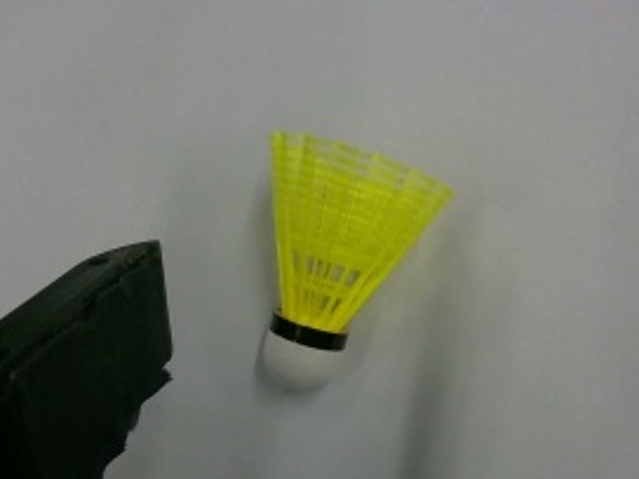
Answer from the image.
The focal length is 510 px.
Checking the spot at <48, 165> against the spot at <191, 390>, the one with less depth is the spot at <191, 390>.
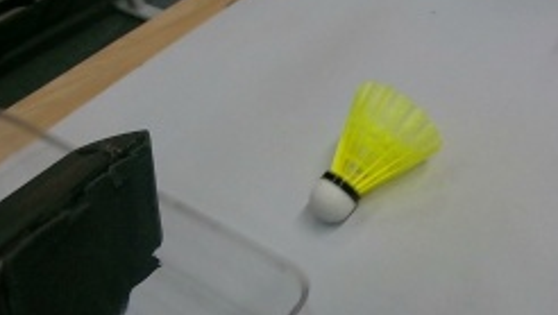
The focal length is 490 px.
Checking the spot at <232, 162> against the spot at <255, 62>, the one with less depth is the spot at <232, 162>.
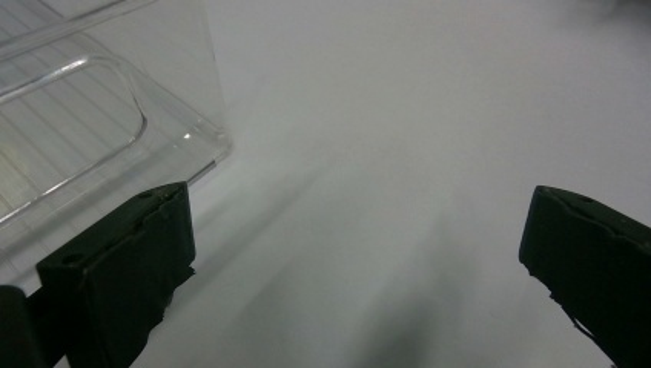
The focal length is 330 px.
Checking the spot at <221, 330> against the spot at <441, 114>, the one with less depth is the spot at <221, 330>.
